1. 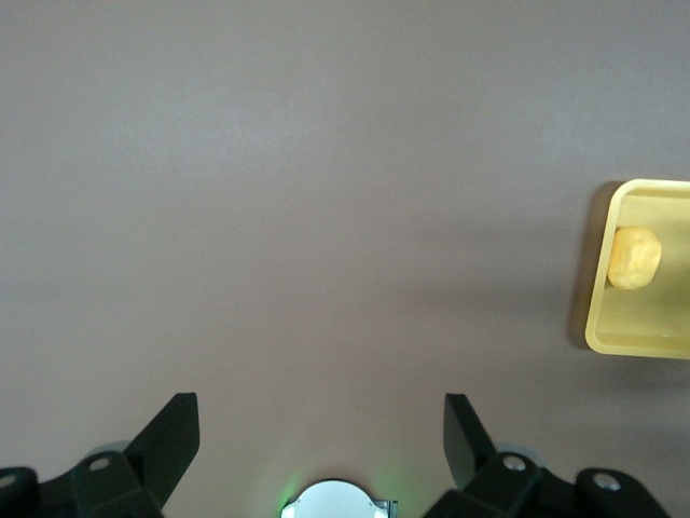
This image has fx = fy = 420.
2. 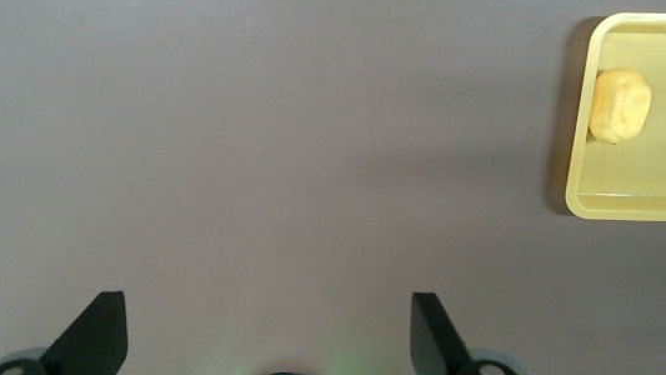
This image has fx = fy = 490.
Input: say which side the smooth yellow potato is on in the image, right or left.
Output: Right.
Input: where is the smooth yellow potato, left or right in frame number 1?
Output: Right.
